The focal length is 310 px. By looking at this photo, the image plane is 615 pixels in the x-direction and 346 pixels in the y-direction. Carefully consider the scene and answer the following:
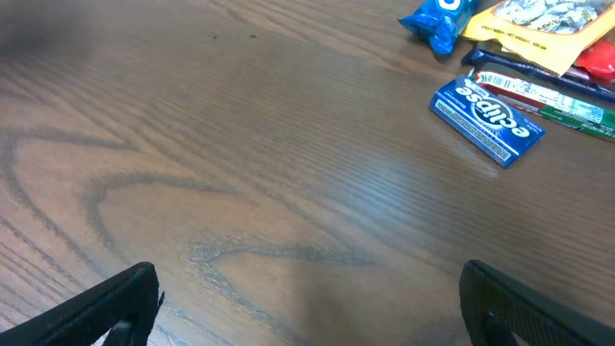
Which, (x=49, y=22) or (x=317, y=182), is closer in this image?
(x=317, y=182)

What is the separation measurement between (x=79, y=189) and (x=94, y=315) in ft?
0.61

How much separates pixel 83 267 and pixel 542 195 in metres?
0.31

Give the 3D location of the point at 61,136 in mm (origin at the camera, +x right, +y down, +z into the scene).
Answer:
(-191, -27, 242)

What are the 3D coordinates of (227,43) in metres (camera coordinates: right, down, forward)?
(-0.077, -0.127, 0.308)

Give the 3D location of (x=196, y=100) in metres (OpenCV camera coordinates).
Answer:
(-0.092, -0.061, 0.265)

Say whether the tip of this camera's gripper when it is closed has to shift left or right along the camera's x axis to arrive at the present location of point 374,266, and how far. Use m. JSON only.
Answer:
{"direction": "right", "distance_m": 0.043}

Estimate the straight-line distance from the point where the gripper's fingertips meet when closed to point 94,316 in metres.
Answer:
0.05

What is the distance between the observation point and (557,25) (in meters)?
0.27

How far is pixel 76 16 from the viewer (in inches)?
12.93

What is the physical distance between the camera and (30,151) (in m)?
0.23

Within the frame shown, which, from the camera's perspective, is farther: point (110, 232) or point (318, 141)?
point (318, 141)

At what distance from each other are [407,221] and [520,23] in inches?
8.70

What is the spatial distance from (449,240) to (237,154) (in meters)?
0.16

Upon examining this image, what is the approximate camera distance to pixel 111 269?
0.19 m

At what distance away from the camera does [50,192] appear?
0.21m

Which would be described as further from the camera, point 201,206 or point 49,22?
point 49,22

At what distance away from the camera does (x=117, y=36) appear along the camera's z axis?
1.022ft

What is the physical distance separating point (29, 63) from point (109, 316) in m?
0.33

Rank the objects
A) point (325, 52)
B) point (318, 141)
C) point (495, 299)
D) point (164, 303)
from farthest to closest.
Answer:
1. point (325, 52)
2. point (318, 141)
3. point (164, 303)
4. point (495, 299)

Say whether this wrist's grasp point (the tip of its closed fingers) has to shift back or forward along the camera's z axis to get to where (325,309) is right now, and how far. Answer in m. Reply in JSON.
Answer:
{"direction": "forward", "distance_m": 0.084}

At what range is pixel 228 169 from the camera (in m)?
0.23

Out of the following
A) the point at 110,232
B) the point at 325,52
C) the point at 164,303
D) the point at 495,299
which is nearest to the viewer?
the point at 495,299

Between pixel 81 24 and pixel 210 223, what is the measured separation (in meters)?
0.28

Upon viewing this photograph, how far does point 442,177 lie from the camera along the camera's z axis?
22.8 centimetres

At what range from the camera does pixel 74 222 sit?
204 millimetres

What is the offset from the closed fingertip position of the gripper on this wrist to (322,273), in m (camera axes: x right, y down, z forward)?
(0.011, 0.027, 0.095)
